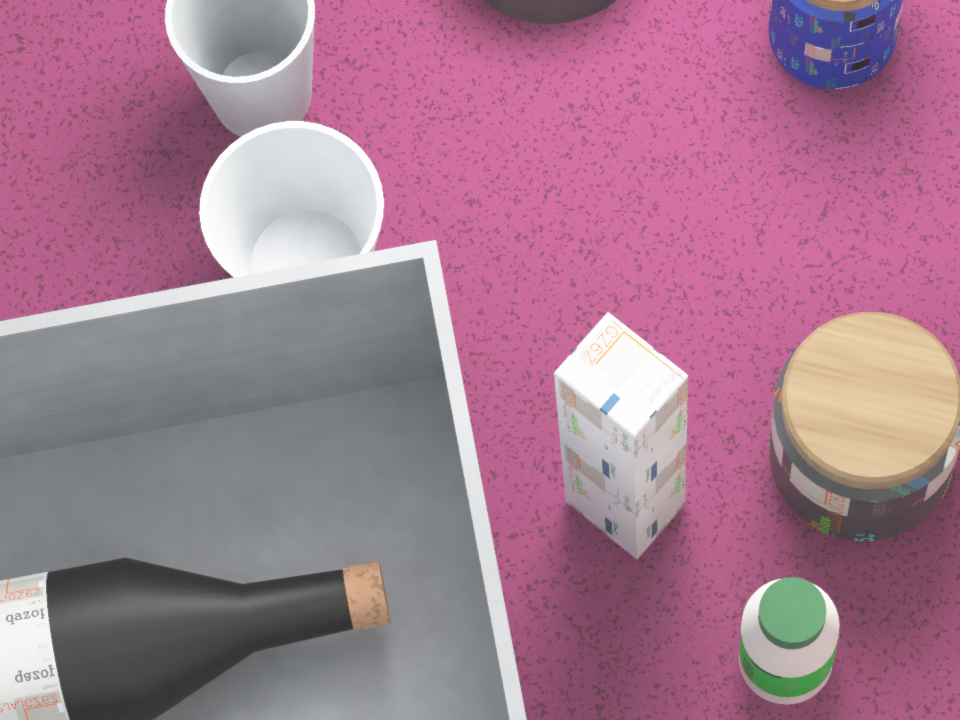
| point column 334, row 622 depth value | 1.6 metres |
| the cup at column 247, row 52 ↔ point column 762, row 658 distance | 0.4 metres |
| the bottle at column 788, row 640 camera depth | 1.6 metres |
| point column 376, row 285 distance from viewpoint | 1.6 metres |
| depth at the jar at column 866, row 426 | 1.6 metres |
| the bottle at column 788, row 640 / the jar at column 866, row 426 distance | 0.1 metres |
